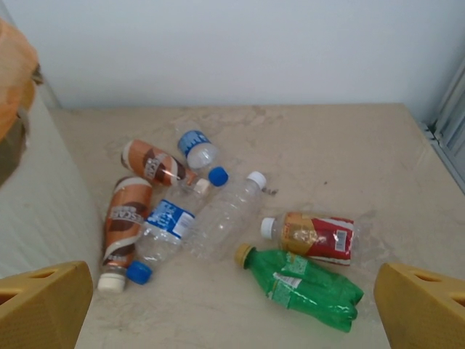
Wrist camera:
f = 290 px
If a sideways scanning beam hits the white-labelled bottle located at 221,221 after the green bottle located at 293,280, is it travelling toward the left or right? Left.
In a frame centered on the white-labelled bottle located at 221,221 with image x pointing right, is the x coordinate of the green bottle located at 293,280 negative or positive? Positive.
